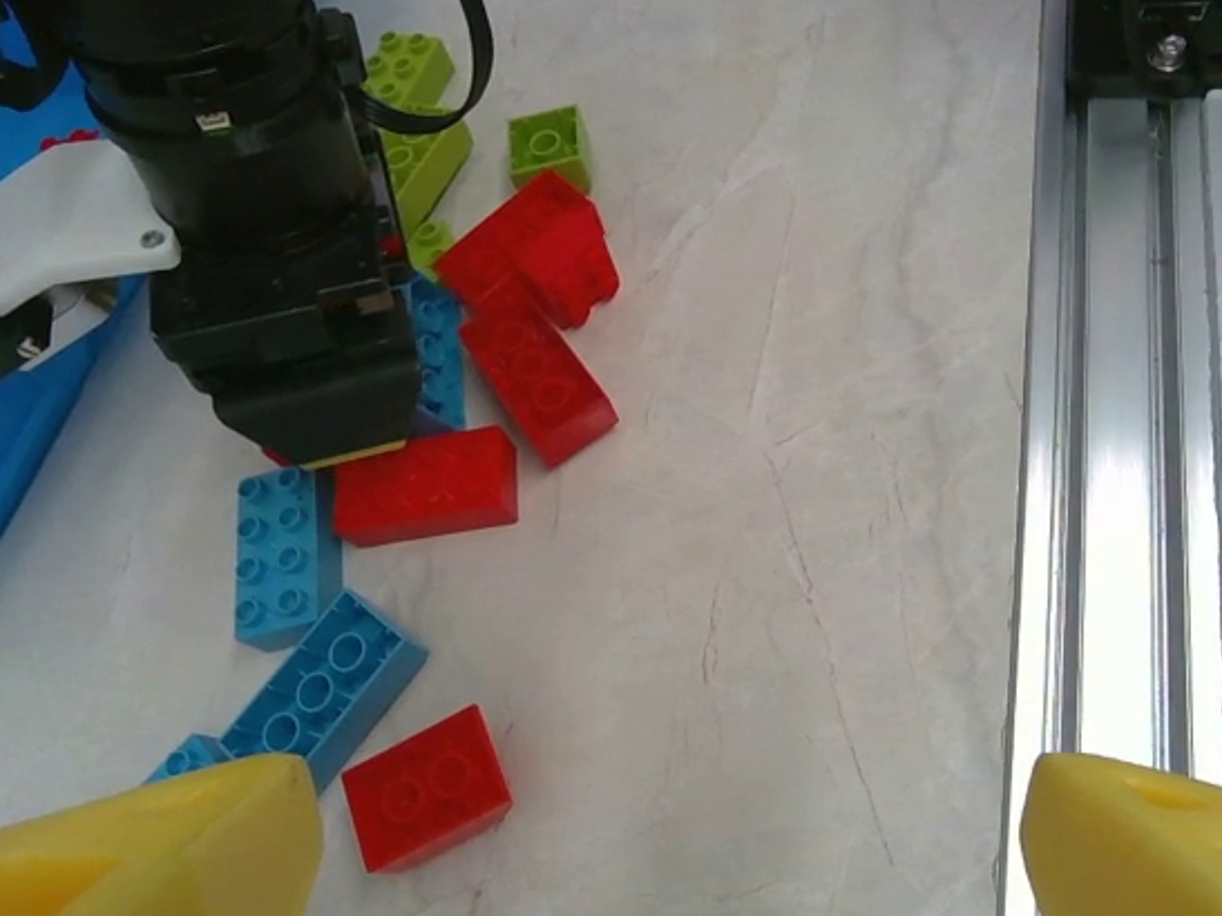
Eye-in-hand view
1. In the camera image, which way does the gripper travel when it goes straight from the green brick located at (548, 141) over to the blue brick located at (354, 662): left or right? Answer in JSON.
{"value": "left"}
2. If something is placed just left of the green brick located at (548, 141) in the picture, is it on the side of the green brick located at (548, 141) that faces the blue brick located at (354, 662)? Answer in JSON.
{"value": "yes"}
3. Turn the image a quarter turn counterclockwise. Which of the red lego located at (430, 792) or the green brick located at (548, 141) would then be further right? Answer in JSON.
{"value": "the red lego"}
